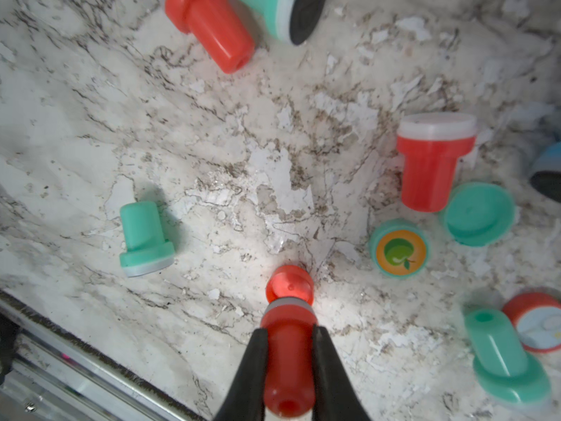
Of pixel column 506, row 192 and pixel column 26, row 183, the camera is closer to pixel column 506, row 192.
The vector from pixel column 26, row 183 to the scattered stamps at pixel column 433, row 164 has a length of 22.9 cm.
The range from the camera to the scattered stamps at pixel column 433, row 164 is 8.7 cm.
